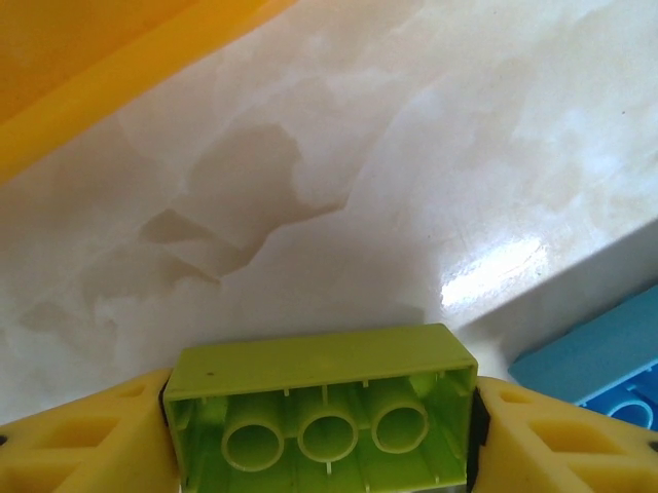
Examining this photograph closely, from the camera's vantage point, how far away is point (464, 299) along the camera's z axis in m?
0.105

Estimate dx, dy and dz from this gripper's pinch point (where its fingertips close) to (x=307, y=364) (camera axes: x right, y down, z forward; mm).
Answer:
(-4, -10, -9)

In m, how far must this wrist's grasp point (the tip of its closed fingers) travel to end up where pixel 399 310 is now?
0.028

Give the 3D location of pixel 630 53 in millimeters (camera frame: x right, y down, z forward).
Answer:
(71, -45, 93)

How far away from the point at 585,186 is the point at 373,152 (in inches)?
2.17

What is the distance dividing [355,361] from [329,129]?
0.051m

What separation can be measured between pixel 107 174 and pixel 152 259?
0.069ft

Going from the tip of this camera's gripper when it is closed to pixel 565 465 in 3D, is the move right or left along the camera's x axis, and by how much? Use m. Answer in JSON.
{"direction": "right", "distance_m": 0.035}

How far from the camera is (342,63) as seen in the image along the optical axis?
8.6 cm

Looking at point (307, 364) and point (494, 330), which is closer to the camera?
point (307, 364)

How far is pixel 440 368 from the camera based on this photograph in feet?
0.270

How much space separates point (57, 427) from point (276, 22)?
0.286 ft

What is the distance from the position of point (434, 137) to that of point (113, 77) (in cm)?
6.6

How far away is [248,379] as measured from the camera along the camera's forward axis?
80mm

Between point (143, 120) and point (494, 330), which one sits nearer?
point (143, 120)

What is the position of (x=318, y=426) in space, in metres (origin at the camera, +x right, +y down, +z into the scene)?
(-0.001, 0.038, 0.087)

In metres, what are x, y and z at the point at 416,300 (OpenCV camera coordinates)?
(0.024, 0.013, 0.103)

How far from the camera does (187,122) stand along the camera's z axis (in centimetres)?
8.6

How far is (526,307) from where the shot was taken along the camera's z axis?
10.8 cm

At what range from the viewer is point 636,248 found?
10.7cm

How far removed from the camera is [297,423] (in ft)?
0.277

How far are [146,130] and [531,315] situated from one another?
0.347ft

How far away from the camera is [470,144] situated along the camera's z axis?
3.71 inches

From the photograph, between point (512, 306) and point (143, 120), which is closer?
point (143, 120)
